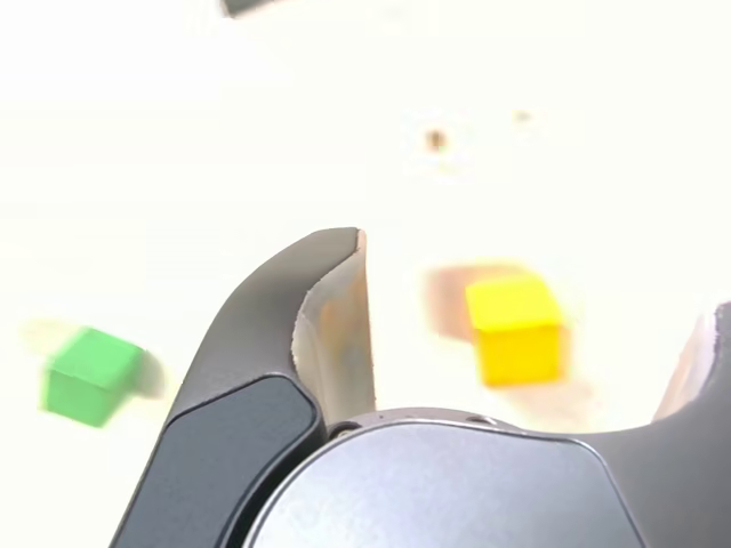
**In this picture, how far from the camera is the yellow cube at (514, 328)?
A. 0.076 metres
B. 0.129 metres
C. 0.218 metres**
C. 0.218 metres

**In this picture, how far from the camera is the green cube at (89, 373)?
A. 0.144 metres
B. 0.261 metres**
B. 0.261 metres

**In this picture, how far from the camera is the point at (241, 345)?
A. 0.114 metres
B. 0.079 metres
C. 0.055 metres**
B. 0.079 metres

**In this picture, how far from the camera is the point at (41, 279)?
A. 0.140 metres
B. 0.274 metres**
B. 0.274 metres

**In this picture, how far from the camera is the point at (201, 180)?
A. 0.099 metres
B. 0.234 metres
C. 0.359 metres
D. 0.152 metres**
B. 0.234 metres

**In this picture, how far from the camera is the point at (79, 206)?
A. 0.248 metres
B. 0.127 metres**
A. 0.248 metres

